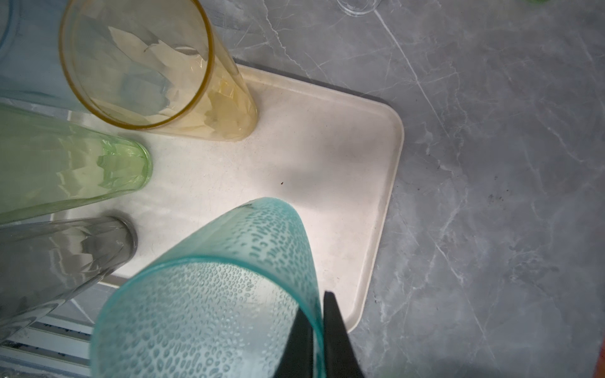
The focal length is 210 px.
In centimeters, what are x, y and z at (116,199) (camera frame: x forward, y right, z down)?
(25.6, -24.3, 2.0)

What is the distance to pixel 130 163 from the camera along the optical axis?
0.730ft

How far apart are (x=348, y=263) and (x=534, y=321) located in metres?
0.256

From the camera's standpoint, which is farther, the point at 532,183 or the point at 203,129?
the point at 532,183

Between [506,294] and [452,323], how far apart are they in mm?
79

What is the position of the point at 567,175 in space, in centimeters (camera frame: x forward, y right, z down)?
(26.9, 31.9, -0.8)

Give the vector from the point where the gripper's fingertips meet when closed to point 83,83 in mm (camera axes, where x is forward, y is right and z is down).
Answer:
(25, -130, -103)

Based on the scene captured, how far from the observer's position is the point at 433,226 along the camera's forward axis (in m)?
0.268

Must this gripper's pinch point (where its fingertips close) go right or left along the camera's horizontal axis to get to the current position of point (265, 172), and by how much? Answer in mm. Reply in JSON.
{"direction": "left", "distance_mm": 61}

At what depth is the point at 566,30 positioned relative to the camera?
0.856 feet

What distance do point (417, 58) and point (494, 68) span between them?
0.097 m

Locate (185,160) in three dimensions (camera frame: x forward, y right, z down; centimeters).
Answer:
(25.5, -15.8, -2.6)

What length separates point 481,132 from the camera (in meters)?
0.264

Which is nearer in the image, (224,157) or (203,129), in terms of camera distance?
(203,129)

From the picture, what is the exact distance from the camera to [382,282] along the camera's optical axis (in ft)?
0.884

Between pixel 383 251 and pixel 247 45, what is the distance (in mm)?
289

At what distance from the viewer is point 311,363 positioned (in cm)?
6.3

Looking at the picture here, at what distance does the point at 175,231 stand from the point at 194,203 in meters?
0.040

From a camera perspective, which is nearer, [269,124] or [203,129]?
[203,129]

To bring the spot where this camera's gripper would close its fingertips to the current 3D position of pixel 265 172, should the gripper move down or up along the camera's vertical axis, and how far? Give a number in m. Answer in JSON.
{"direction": "up", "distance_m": 0.062}

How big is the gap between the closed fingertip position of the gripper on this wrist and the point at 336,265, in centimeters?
17.8

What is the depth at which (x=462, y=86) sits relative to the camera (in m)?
0.262

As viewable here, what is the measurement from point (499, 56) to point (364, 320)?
0.352 m

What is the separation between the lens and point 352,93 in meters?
0.259

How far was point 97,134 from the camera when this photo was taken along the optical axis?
0.642 ft
